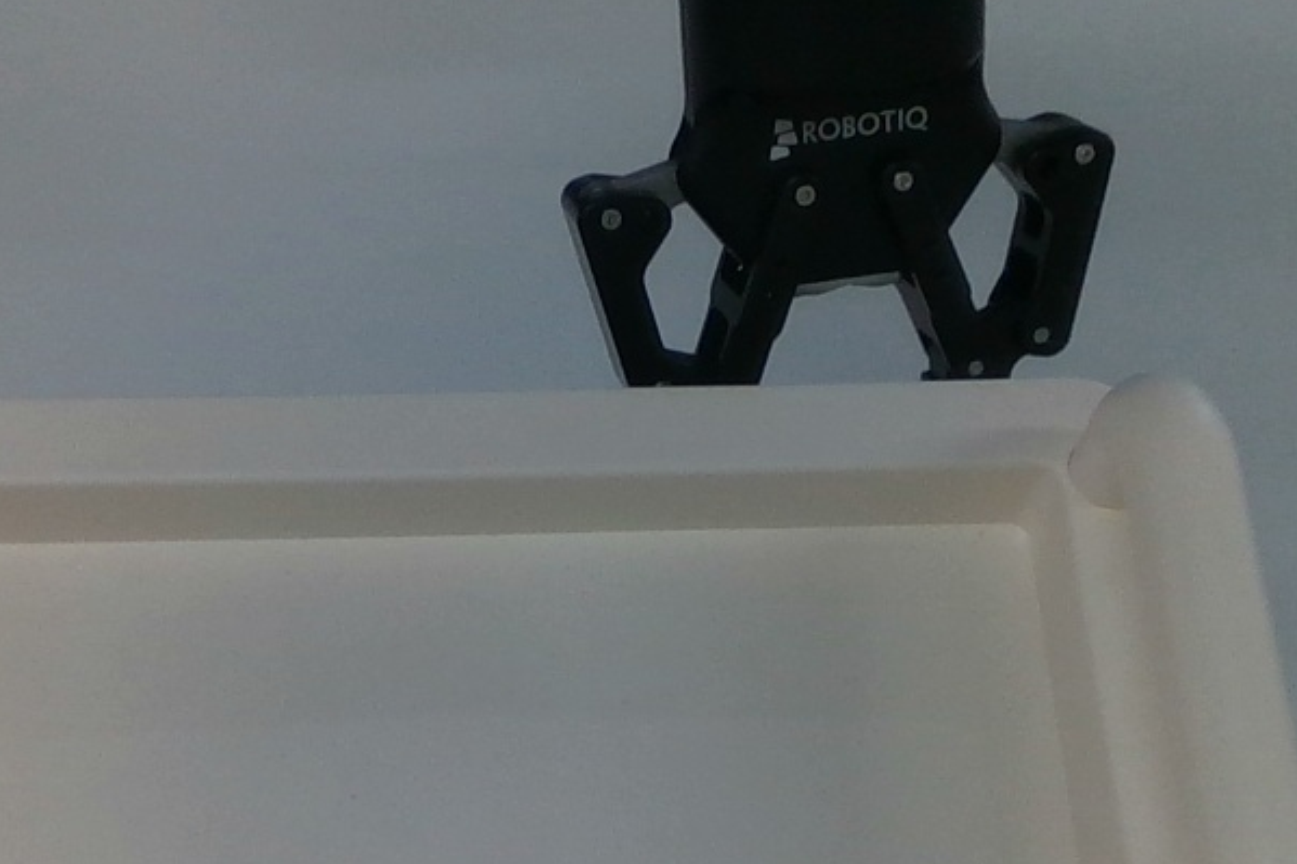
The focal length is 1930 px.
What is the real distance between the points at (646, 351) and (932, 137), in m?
0.089
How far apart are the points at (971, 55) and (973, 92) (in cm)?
2.0
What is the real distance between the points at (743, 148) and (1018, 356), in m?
0.097
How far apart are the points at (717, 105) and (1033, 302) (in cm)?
10.0
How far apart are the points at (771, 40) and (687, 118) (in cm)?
3.9
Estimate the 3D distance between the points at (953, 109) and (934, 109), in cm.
0.5
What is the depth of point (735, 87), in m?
0.460
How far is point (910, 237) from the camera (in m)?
0.486
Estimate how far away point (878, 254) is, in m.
0.493
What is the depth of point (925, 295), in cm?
49.6
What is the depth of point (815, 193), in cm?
47.5
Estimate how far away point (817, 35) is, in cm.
44.5
